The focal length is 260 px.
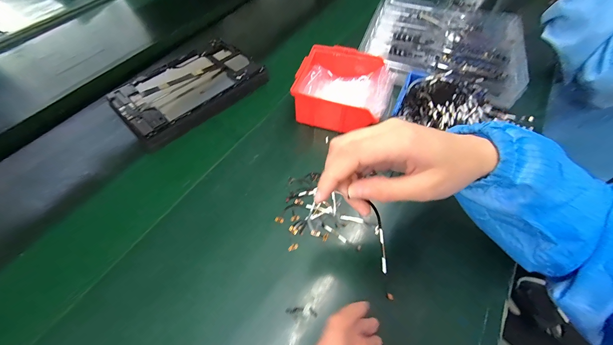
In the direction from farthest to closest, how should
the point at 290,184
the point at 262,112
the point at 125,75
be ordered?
the point at 125,75 > the point at 262,112 > the point at 290,184

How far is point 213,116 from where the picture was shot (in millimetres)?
422

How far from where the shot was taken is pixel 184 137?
40.6cm

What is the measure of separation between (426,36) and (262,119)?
0.35 m

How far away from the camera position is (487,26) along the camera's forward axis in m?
0.51

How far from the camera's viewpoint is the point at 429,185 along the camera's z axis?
181mm

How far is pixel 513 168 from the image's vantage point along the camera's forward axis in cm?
19.5

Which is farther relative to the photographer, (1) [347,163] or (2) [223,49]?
(2) [223,49]

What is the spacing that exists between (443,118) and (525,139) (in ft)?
0.43

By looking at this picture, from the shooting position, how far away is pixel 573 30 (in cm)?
40.5

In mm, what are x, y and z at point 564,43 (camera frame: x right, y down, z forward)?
(418, -209, 416)

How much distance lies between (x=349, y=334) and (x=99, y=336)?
57.2cm

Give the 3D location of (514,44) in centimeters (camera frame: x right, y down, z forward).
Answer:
(36.9, -22.8, 45.7)

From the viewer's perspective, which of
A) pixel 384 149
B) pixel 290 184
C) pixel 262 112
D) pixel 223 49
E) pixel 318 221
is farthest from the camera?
pixel 223 49

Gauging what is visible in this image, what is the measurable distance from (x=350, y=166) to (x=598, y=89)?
538mm

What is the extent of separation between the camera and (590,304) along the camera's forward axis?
0.24 meters

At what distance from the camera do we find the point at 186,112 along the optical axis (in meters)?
0.42

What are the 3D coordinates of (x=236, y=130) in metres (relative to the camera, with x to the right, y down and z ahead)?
(-0.113, -0.068, 0.416)

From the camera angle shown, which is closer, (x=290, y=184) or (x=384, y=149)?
(x=384, y=149)

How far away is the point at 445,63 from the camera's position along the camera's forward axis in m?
0.44

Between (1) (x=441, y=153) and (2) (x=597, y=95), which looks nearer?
(1) (x=441, y=153)

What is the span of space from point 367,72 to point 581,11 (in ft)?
1.06
